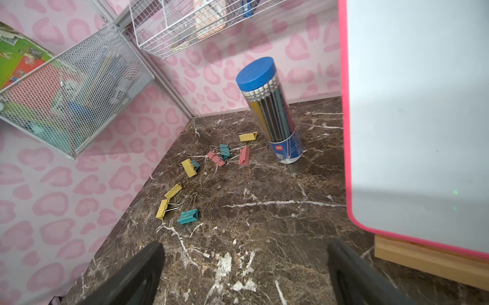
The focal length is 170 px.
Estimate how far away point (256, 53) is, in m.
0.490
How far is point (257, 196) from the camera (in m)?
0.380
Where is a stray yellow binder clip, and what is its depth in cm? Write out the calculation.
Location: (177, 187)
Endpoints: (166, 197), (180, 185)
Apparent size = √((180 − 166)² + (197 − 185)²) = 18 px
True size ≈ 5.3 cm
Distance = focal length × true size / apparent size = 170 × 5.3 / 18 = 50.1 cm
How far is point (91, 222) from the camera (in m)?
0.572
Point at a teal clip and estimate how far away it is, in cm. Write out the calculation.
Location: (189, 216)
Endpoints: (177, 220), (197, 214)
Apparent size = √((197 − 177)² + (220 − 214)²) = 21 px
True size ≈ 5.2 cm
Distance = focal length × true size / apparent size = 170 × 5.2 / 21 = 42.1 cm
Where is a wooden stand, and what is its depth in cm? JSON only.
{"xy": [406, 251], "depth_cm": 18.0}
